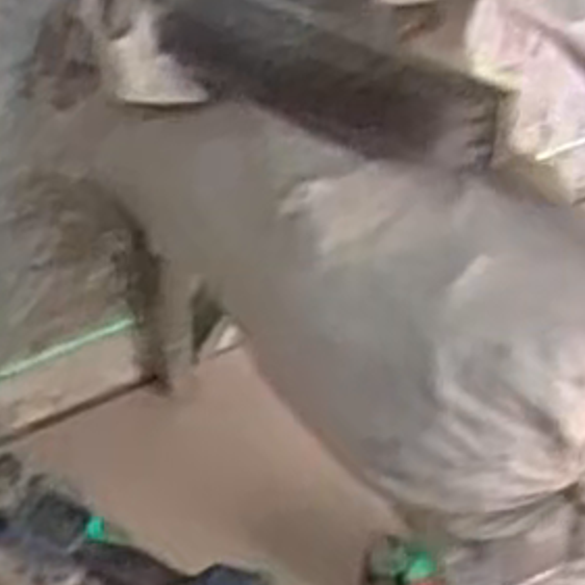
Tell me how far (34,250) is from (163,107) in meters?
0.349

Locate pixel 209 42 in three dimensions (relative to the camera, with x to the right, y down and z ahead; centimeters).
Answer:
(-6.1, -18.5, 118.1)

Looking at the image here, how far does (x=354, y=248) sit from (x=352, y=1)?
0.687ft

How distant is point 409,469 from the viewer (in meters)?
1.057

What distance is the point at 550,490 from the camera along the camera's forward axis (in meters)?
1.037

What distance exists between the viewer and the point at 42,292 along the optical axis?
153.2cm

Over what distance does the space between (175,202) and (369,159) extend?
0.234 m

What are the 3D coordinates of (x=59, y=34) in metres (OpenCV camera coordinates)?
(-0.188, -0.209, 1.306)

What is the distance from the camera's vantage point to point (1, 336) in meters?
1.546

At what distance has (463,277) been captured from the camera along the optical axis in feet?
3.355

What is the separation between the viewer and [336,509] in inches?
70.47

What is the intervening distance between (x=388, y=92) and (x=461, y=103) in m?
0.053

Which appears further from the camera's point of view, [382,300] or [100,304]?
[100,304]

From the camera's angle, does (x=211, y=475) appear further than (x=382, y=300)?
Yes

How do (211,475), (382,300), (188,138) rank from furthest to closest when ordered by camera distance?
(211,475) → (188,138) → (382,300)

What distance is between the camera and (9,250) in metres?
1.483

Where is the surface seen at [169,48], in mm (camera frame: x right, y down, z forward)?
(-90, -180, 1180)

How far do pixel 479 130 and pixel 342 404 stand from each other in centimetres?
20.9

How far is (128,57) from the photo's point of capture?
1191 millimetres

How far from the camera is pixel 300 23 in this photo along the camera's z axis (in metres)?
1.136

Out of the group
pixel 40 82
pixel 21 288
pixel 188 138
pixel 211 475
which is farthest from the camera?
pixel 211 475

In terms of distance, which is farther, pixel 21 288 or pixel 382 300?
pixel 21 288

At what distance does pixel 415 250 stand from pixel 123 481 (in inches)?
29.24
